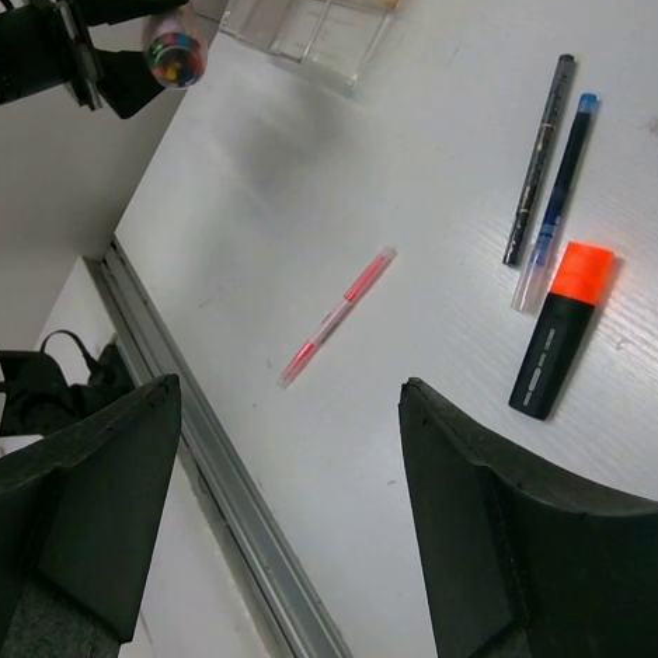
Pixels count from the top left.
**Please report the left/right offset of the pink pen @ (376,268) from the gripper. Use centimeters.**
5.7 cm right

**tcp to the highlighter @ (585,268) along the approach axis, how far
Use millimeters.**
around 142 mm

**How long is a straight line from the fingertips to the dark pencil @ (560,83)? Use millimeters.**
around 315 mm

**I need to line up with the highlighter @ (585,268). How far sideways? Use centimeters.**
16.2 cm right

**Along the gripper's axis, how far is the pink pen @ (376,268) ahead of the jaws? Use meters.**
around 0.228 m

